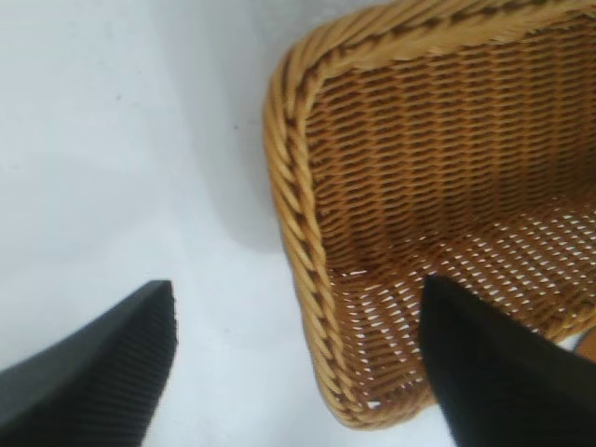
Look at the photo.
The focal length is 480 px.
Less than 300 millimeters between the lens and the spot at 106,73?
(a) No
(b) Yes
(b) Yes

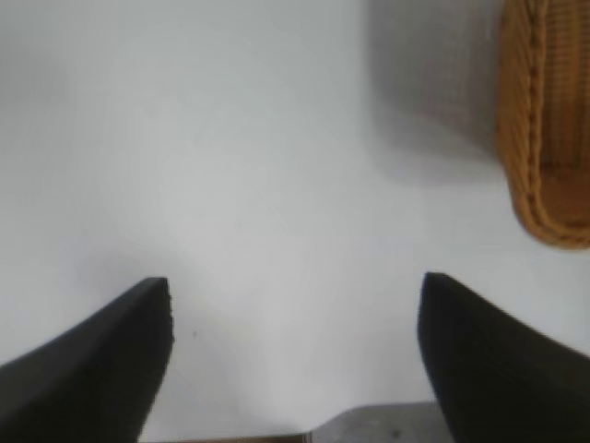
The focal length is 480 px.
Less than 250 millimeters between the lens and the spot at 249,173?
(a) Yes
(b) No
(b) No

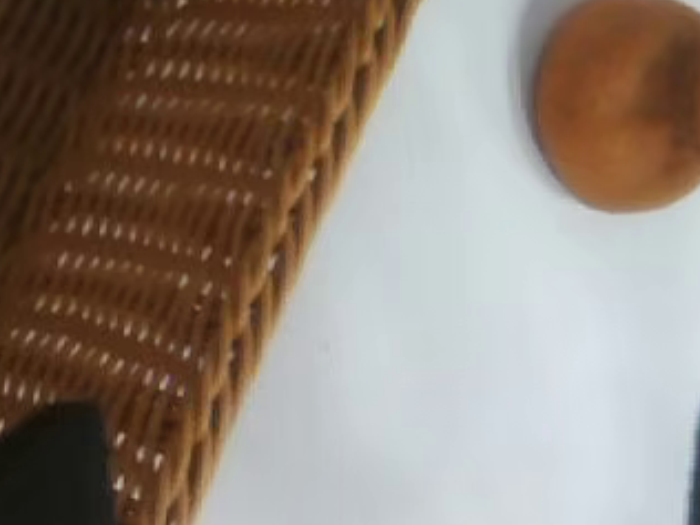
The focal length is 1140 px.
Less than 280 millimeters between the lens and the spot at 435,435?
(a) Yes
(b) No
(b) No

